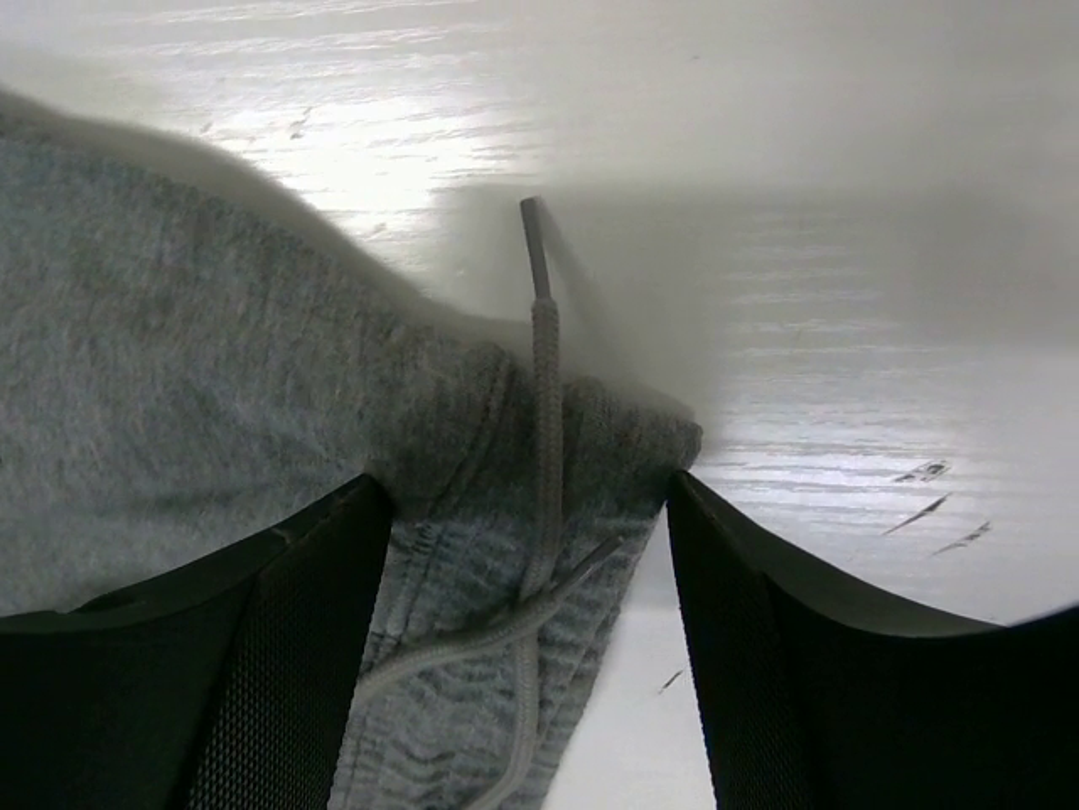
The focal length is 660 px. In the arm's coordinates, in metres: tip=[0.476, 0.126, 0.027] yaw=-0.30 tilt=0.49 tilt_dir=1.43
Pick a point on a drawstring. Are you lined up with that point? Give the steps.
Drawstring: pixel (543, 388)
Where the gripper would land: (528, 485)
Gap right in the image: about 0.004 m
Gap up in the image: about 0.022 m
Image right, in the arm's axes = (cos(yaw), sin(yaw)) = (cos(-0.30), sin(-0.30)) = (0.955, -0.296)
Image up, in the arm's axes = (-sin(yaw), cos(yaw)) = (0.296, 0.955)
Move = gap right * image right + gap up * image up = 0.004 * (0.955, -0.296) + 0.022 * (0.296, 0.955) = (0.010, 0.020) m
New position = tip + move = (0.476, 0.126) + (0.010, 0.020) = (0.486, 0.146) m
Distance to move = sqrt(0.010^2 + 0.020^2) = 0.022 m
Lined up (within 0.02 m)? 0.022 >= 0.02, so no
